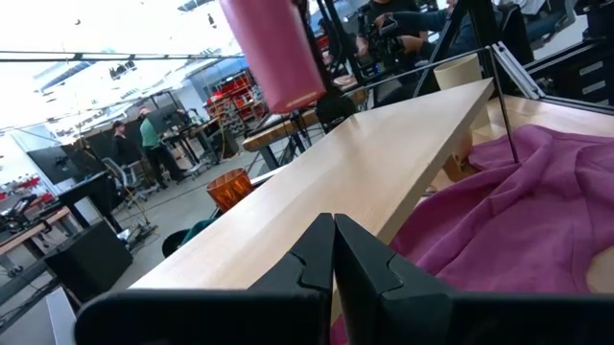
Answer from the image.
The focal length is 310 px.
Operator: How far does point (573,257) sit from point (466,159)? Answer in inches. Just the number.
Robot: 9.8
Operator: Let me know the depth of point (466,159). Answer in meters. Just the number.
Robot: 0.483
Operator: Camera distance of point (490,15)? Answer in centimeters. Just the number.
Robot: 64.9
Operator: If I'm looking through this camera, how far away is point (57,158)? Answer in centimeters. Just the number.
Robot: 341.4
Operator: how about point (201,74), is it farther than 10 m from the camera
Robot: No
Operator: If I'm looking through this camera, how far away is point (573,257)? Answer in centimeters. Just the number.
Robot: 25.4
